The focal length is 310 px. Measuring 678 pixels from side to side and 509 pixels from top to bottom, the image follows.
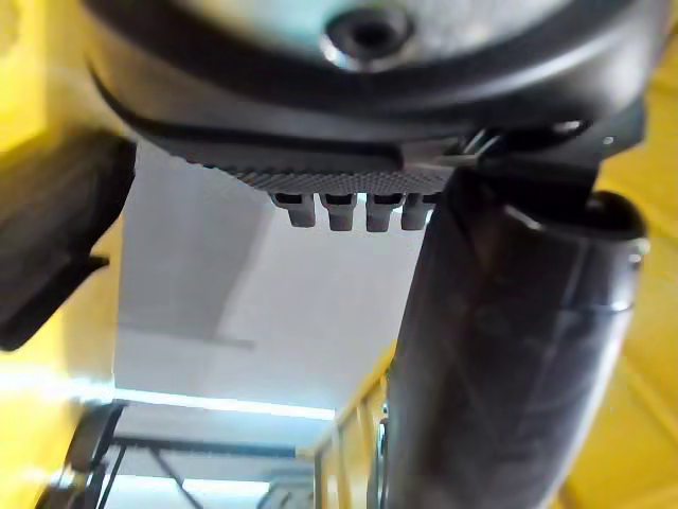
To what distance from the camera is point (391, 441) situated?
7.5 centimetres

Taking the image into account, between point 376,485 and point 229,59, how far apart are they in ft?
0.346

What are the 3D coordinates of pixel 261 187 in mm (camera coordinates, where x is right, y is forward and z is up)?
(-23, 77, 21)

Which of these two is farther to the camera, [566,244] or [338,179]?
[338,179]

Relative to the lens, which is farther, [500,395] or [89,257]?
[89,257]

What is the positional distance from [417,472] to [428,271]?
0.137 ft

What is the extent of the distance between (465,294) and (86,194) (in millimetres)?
438

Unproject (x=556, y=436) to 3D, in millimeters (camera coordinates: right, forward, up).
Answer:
(34, 53, -27)

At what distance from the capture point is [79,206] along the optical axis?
0.341 metres

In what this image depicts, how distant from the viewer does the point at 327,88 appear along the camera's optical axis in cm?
4.5

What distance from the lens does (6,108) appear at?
218 millimetres

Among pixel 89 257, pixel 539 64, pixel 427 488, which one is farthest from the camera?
pixel 89 257

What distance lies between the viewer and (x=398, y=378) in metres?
0.071

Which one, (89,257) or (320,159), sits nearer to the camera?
(320,159)

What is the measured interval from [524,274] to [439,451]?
0.125ft

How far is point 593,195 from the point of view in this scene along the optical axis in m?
0.051

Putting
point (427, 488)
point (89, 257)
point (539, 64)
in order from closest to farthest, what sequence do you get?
point (539, 64)
point (427, 488)
point (89, 257)

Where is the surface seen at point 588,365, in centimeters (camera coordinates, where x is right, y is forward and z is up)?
(3.6, 4.9, -1.4)

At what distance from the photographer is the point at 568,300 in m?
0.046

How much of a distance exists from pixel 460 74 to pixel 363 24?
14mm

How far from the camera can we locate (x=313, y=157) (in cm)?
5.6

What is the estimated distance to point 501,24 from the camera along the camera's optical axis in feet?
0.127
